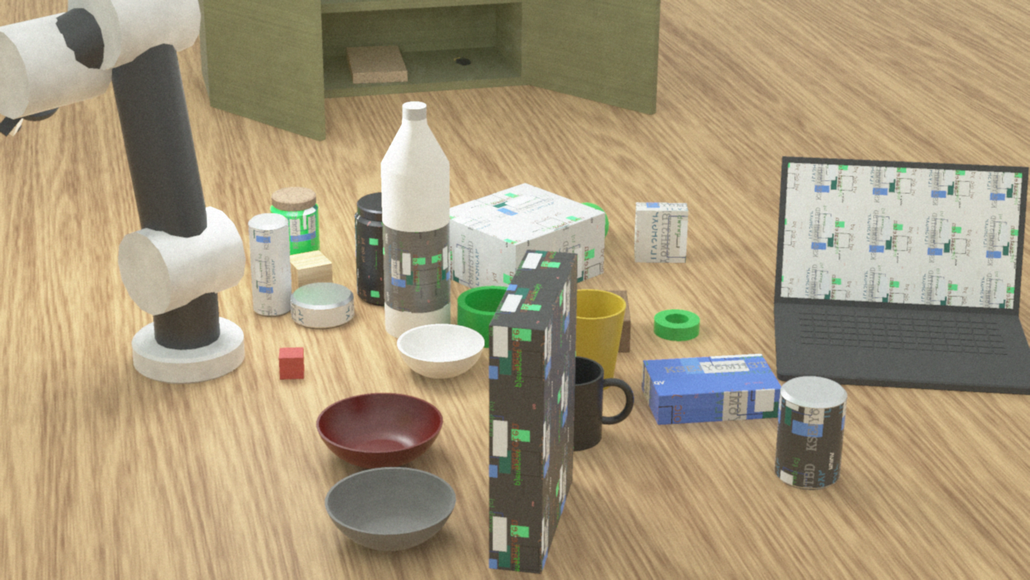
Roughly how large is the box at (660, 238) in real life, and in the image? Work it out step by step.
Real size ≈ 8.9 cm
Edges: (660, 262), (661, 203)
Size in pixels = √((661 − 660)² + (262 − 203)²) = 59 px
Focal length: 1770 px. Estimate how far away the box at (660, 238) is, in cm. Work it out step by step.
Distance = focal length × real size ÷ size in pixels = 1770 × 8.9 ÷ 59 = 267.0 cm
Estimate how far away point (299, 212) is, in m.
2.479
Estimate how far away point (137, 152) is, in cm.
215.4
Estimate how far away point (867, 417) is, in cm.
215.6
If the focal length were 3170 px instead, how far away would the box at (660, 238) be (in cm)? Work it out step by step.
Distance = focal length × real size ÷ size in pixels = 3170 × 8.9 ÷ 59 = 478.2 cm
